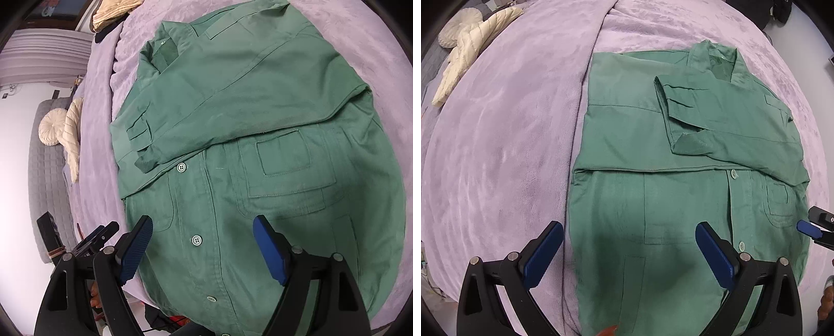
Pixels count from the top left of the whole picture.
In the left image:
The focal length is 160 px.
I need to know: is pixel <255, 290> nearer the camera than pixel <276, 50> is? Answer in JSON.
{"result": false}
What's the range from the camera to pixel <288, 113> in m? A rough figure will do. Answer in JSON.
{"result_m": 0.14}
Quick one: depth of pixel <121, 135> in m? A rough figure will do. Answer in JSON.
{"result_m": 0.35}
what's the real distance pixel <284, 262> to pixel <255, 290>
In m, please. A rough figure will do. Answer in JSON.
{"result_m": 0.13}
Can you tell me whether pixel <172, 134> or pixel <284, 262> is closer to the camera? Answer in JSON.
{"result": "pixel <284, 262>"}
